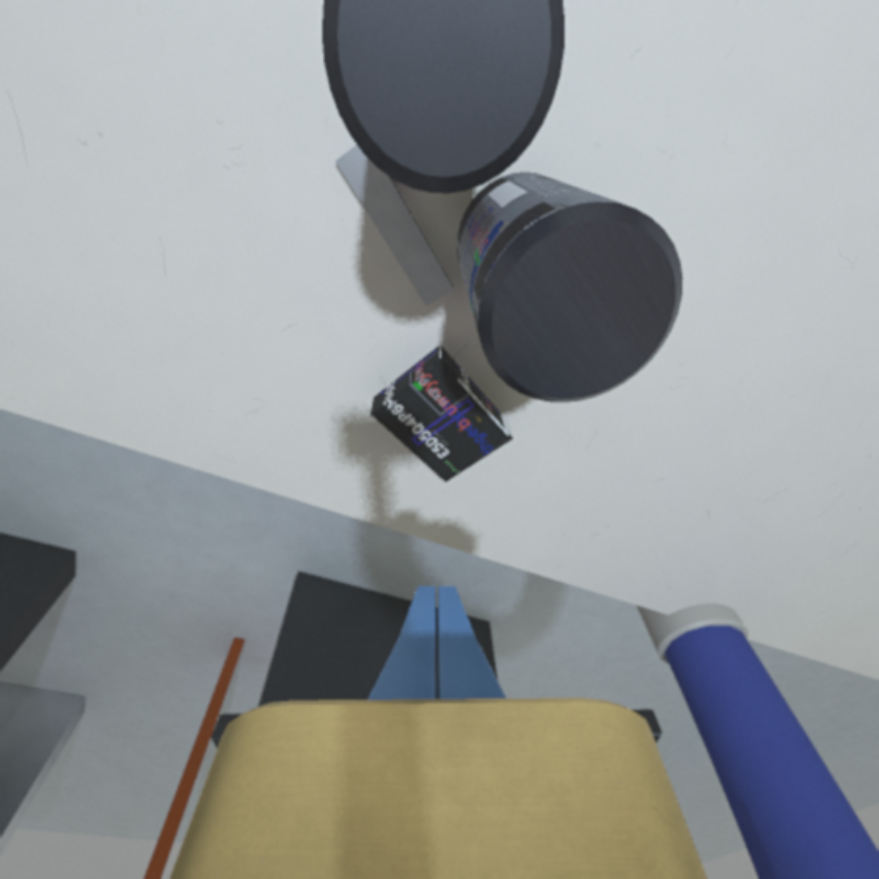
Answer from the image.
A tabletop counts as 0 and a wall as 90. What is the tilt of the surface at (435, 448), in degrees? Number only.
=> 0
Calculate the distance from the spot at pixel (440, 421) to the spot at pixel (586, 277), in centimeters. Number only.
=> 15.6
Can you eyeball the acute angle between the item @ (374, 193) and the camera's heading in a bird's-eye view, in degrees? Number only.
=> 29
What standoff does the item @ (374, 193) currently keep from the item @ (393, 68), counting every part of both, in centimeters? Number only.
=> 0.9
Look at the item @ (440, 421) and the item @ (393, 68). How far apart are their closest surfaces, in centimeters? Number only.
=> 9.5
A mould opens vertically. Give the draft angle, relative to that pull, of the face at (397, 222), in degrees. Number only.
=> 90
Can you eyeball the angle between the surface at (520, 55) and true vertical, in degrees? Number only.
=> 90
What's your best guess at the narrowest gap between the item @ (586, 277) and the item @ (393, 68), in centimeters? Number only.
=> 1.8
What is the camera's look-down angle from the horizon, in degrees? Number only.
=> 55
